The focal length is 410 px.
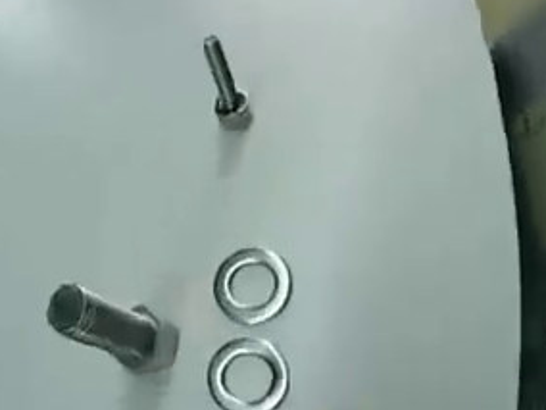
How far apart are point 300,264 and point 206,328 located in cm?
5.5

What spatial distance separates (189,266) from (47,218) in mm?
109

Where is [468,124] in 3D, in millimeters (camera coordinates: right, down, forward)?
(115, -51, 221)

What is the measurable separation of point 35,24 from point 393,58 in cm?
38.0

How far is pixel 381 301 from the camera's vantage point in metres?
0.180

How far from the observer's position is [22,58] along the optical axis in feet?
1.108

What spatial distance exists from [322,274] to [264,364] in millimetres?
51

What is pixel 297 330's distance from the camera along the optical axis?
0.179 meters

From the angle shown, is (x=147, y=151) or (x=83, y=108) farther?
(x=83, y=108)

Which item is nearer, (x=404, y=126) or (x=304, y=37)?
(x=404, y=126)

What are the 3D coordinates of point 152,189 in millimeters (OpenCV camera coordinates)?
(-69, -10, 228)

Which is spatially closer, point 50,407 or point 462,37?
point 50,407

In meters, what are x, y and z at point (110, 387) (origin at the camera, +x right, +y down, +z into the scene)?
(-0.083, 0.089, 0.177)

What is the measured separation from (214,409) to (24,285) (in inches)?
5.58

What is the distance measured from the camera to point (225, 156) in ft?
0.756

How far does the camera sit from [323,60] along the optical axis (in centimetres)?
25.8

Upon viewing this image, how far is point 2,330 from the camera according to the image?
0.658 ft

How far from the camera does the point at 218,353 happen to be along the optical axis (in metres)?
0.179

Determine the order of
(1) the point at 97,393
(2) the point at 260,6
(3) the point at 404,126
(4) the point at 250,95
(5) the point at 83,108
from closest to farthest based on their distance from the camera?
1. (1) the point at 97,393
2. (3) the point at 404,126
3. (4) the point at 250,95
4. (5) the point at 83,108
5. (2) the point at 260,6

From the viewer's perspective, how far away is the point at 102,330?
14.1 cm

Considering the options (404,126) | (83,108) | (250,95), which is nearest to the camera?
(404,126)

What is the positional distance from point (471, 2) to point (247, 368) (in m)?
0.318

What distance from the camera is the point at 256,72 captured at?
0.260 metres
